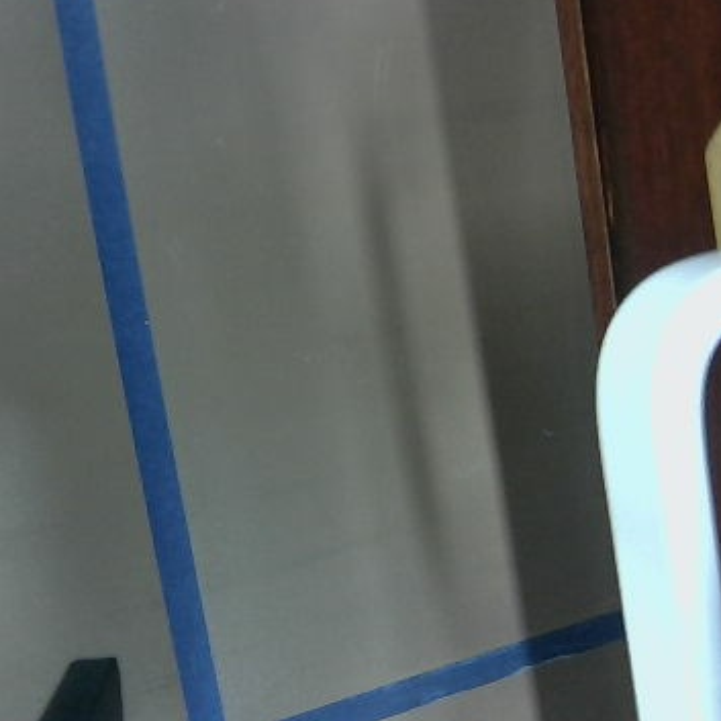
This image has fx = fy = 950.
Prompt: What is the distance that the fingertips are from the white handle at (x=675, y=517)?
[A] 3.3 cm
[B] 5.6 cm
Response: [B] 5.6 cm

